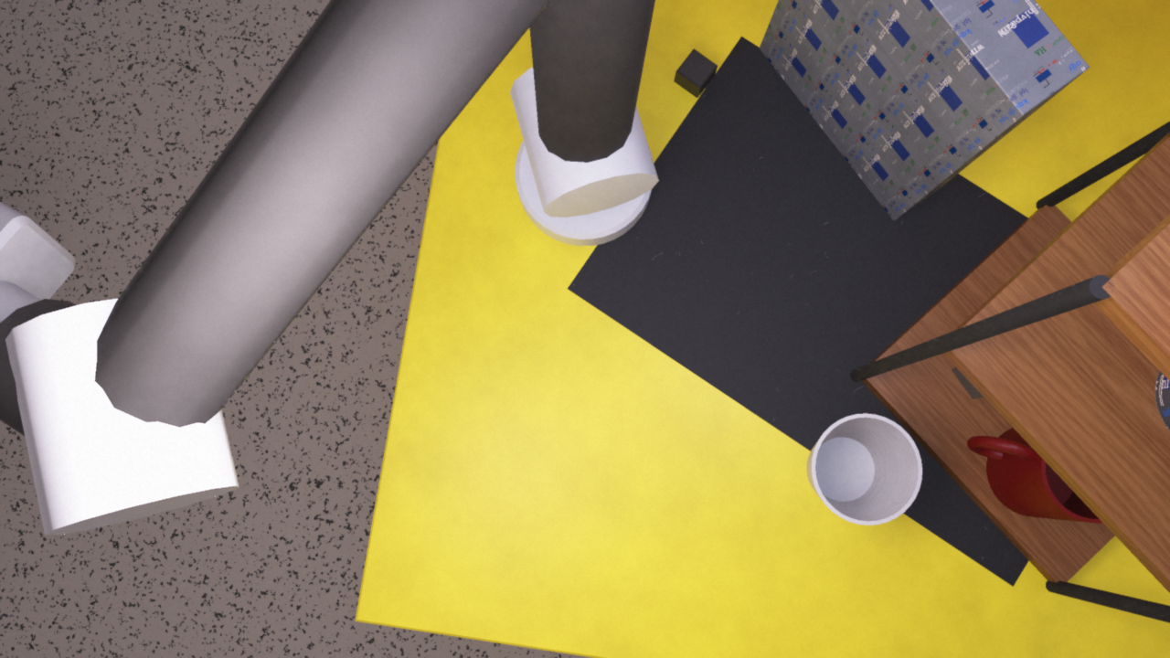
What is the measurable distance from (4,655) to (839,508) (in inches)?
56.40

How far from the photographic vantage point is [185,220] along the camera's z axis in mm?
462

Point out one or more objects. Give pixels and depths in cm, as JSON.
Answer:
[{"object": "cup", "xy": [866, 469], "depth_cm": 88.7}, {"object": "box", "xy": [918, 81], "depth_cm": 73.4}]

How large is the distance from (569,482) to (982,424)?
0.359m

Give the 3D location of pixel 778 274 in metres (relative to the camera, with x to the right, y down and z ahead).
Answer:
(0.173, -0.049, 0.915)

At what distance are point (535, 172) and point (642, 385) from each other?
8.74 inches

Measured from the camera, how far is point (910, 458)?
82.1 centimetres

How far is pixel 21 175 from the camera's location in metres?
1.740

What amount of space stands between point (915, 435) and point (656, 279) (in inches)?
10.33

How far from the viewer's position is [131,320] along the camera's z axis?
476mm

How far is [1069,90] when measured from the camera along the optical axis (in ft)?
3.079

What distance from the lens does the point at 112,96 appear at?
175.9 centimetres

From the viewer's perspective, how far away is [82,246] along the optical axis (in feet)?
5.651

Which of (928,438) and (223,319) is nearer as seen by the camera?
(223,319)

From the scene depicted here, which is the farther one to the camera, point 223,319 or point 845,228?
point 845,228

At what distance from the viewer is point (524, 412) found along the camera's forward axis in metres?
0.899

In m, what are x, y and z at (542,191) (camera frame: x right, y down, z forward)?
(-0.033, -0.105, 0.784)
